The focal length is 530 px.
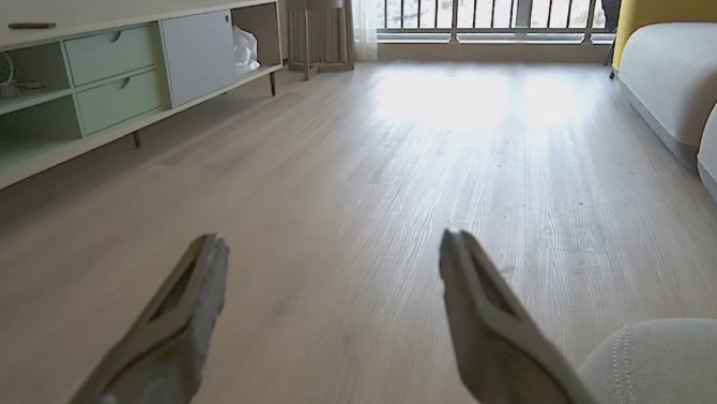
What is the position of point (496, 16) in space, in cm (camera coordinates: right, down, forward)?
(89.7, -120.1, 343.5)

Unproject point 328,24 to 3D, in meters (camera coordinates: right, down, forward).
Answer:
(-0.183, -1.094, 3.219)

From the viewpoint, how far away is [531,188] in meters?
1.57

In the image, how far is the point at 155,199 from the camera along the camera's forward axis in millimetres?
1571

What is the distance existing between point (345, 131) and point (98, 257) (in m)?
1.10

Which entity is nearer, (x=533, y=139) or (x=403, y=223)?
(x=403, y=223)

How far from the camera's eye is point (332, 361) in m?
0.93

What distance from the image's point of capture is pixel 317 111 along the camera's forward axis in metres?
2.41

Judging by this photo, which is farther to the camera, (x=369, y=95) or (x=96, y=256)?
(x=369, y=95)

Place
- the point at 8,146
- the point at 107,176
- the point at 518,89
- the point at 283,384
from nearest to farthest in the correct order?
the point at 283,384 → the point at 8,146 → the point at 107,176 → the point at 518,89

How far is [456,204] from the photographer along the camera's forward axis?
1474mm

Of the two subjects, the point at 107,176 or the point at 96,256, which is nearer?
the point at 96,256

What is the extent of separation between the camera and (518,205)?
1461 millimetres

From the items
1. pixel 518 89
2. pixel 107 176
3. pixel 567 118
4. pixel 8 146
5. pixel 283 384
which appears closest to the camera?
pixel 283 384

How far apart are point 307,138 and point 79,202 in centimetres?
84.2

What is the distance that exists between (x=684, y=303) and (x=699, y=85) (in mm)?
733

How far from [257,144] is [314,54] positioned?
1.46 metres

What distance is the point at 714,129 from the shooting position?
52.35 inches

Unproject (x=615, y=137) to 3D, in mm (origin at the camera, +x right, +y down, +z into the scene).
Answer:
(911, -228, 1922)

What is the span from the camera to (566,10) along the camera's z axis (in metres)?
3.31

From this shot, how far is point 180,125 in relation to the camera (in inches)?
89.94

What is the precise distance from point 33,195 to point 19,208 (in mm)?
83

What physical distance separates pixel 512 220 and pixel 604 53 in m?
2.24
